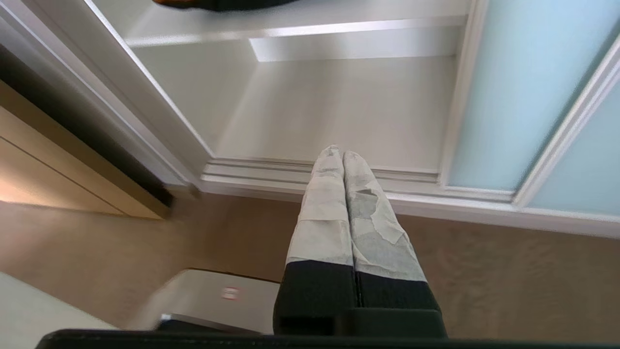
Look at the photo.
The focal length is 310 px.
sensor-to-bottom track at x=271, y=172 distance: 968 millimeters.
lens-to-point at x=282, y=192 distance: 943 millimeters.
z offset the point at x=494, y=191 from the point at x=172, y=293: 146 millimeters.
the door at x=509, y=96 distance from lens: 519 millimeters.
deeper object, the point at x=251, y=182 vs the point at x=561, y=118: The point at x=251, y=182.
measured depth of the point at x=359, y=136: 942 millimeters.
